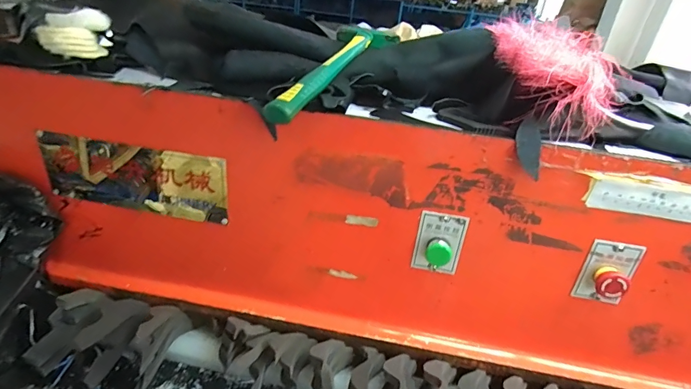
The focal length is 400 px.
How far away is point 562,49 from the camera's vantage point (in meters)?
0.41

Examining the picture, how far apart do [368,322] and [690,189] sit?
436mm

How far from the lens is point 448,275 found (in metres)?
0.56

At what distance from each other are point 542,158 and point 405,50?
0.744ft

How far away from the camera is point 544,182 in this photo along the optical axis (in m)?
0.47

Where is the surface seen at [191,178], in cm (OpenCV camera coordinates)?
(-21.2, -2.3, 55.5)

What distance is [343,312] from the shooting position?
0.62 metres

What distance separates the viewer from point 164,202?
591mm

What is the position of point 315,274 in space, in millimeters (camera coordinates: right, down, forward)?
(-46, 120, 604)

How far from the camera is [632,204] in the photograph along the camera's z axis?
1.533 feet

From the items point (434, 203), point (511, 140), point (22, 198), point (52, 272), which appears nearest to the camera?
point (511, 140)

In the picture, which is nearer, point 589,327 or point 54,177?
point 589,327

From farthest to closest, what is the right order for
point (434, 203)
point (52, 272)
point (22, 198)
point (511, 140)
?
1. point (52, 272)
2. point (22, 198)
3. point (434, 203)
4. point (511, 140)

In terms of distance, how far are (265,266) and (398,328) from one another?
0.734ft

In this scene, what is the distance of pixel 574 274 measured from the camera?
52.7cm

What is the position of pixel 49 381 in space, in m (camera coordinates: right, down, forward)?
(-0.424, 0.268, 0.576)

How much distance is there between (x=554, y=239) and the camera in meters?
0.51

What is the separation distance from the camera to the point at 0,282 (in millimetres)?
550

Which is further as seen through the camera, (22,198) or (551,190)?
(22,198)

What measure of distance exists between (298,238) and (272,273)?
0.09 metres

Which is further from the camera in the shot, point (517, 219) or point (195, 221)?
point (195, 221)

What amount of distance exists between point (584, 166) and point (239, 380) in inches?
22.54

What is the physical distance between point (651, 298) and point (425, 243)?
0.30m
